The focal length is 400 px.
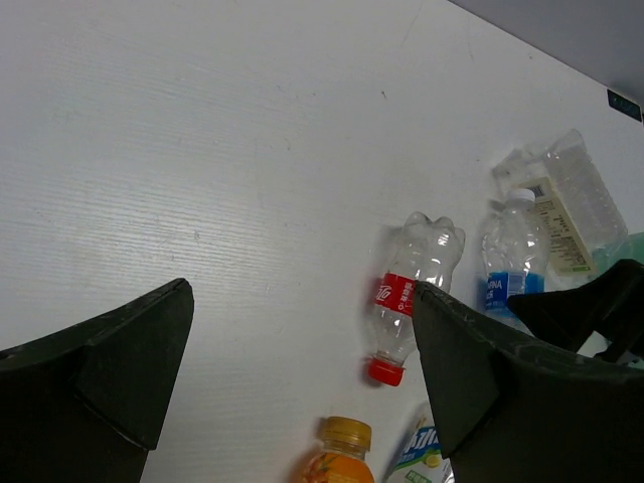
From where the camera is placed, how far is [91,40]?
0.991ft

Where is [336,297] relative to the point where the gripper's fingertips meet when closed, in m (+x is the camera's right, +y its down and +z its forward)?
(0.026, 0.031, 0.216)

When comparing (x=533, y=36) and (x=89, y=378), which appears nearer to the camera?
(x=89, y=378)

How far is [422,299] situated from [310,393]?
0.234 m

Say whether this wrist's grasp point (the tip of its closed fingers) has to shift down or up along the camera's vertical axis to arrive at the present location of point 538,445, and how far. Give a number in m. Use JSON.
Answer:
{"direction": "down", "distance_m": 0.017}

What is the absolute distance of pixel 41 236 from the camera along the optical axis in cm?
26.9

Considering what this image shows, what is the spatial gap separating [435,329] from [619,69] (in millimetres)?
751

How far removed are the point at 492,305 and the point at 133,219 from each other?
14.35 inches

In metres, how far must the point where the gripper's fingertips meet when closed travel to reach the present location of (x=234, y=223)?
0.196

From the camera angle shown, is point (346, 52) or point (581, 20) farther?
point (581, 20)

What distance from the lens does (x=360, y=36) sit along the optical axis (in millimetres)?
429

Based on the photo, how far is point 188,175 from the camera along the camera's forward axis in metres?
0.321

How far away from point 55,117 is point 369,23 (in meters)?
0.331

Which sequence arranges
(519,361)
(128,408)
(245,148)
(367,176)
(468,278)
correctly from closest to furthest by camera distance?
(519,361)
(128,408)
(245,148)
(367,176)
(468,278)

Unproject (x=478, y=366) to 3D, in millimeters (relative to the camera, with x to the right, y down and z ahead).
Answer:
(37, 28, 90)

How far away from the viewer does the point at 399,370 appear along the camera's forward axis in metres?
0.348

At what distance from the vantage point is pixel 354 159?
399mm

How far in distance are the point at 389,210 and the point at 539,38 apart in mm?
398

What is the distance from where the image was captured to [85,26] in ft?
0.990

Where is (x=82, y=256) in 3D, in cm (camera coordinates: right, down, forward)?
(-16.5, 0.8, 27.8)

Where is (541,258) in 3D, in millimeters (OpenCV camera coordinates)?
(295, 17, 508)

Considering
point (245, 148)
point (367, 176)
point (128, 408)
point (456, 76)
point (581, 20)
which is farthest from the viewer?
point (581, 20)

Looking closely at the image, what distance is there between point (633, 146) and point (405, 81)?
50.9 centimetres

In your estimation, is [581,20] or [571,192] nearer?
[571,192]

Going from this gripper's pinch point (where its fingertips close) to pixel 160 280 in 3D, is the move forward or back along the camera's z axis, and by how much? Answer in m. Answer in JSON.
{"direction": "forward", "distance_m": 0.150}

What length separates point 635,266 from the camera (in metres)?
0.288

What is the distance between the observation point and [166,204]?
0.310 m
